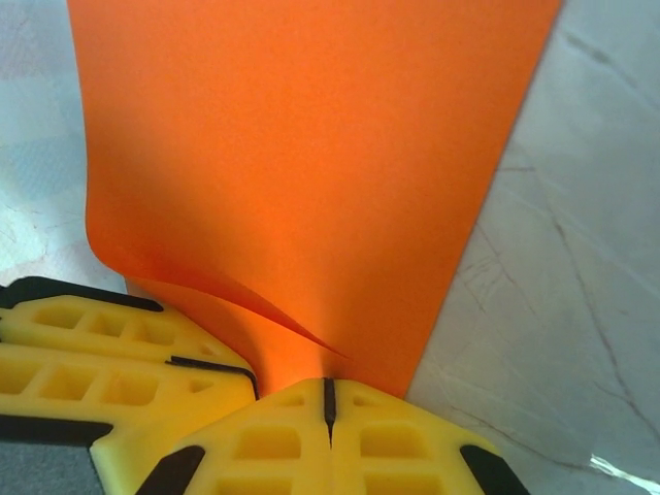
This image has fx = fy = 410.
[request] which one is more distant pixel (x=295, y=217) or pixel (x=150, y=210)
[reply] Pixel (x=150, y=210).
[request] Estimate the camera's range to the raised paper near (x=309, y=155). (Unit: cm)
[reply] 6.9 centimetres.
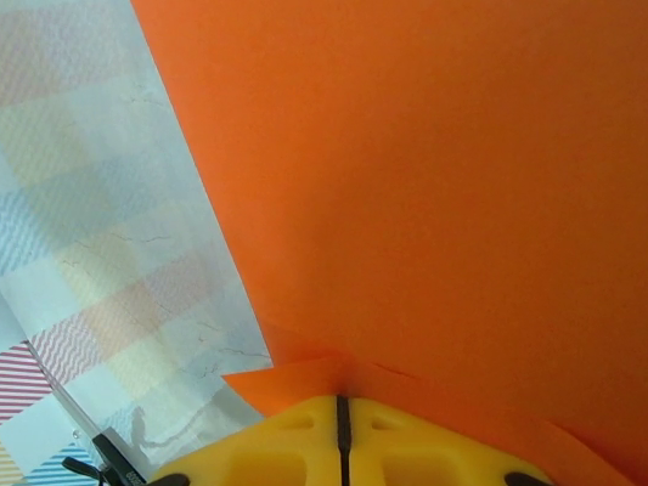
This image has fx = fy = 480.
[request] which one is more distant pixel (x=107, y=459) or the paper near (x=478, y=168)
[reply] Pixel (x=107, y=459).
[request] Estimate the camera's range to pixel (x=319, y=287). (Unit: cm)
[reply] 8.1 centimetres.
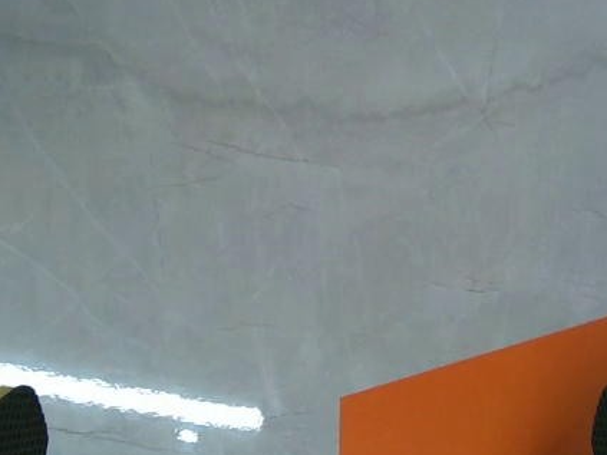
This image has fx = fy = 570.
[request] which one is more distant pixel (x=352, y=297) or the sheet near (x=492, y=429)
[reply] The sheet near (x=492, y=429).
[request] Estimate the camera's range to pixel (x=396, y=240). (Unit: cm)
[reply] 19.9 centimetres.
